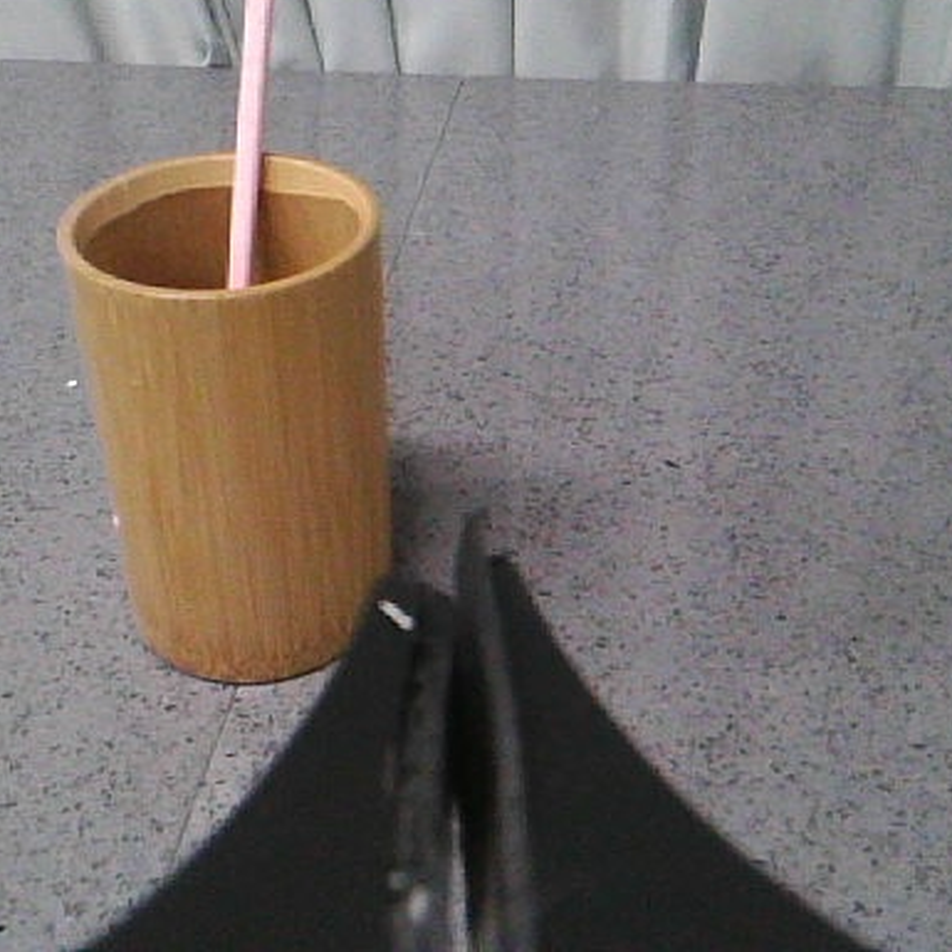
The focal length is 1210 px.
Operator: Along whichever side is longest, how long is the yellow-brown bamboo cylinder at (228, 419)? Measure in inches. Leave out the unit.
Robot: 5.8
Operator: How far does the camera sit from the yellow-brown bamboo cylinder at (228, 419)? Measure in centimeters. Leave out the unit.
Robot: 29.5
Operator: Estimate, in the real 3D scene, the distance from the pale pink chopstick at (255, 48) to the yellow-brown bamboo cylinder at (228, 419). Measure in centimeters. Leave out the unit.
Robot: 10.1
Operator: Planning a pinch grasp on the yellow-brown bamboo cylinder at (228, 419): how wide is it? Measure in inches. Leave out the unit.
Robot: 2.9
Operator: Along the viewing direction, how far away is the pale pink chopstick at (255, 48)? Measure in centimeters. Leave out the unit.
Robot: 32.4
